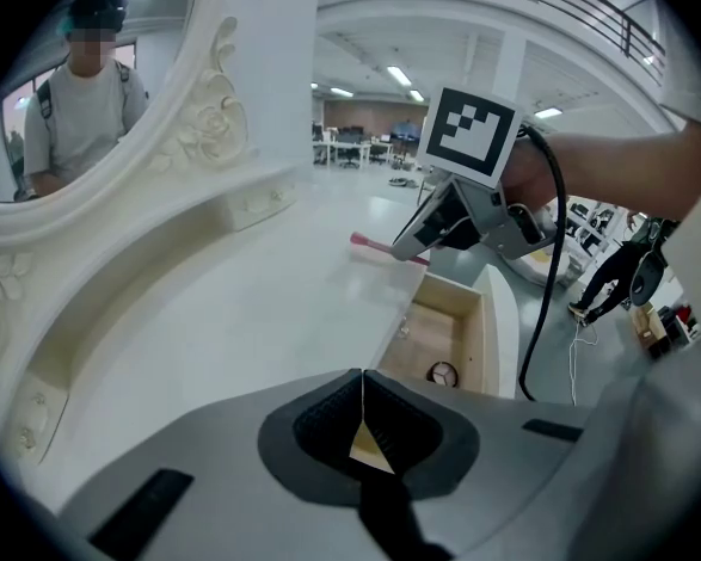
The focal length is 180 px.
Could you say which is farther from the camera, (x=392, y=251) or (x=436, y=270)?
(x=436, y=270)

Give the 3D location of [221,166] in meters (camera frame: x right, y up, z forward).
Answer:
(-0.269, 0.233, 0.291)

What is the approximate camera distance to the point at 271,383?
134 mm

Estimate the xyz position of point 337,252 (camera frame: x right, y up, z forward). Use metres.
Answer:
(-0.019, 0.041, 0.261)

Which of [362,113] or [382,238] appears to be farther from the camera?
[362,113]

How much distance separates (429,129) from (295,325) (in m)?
0.205

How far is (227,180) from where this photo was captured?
0.806 feet

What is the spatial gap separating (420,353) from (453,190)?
271 millimetres

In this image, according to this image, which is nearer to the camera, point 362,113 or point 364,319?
point 364,319

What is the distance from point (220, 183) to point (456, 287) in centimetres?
45.8

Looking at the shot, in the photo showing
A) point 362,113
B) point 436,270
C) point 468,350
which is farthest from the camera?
point 362,113

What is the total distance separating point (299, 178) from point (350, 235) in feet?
1.419

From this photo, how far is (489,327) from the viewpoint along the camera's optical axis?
0.232 m

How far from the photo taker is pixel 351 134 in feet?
13.562

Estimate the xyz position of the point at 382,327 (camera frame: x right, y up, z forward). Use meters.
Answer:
(0.033, -0.048, 0.177)

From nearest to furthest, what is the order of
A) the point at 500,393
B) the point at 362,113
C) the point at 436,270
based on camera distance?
the point at 500,393 → the point at 436,270 → the point at 362,113

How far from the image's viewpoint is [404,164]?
4.397 metres

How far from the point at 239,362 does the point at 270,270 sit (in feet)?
0.405

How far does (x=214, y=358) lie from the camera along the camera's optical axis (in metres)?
0.143

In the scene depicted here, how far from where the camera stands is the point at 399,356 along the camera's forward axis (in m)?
0.293

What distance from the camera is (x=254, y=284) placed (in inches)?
8.31

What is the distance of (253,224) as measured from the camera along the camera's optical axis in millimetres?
315

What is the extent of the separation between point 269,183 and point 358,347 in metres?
0.322
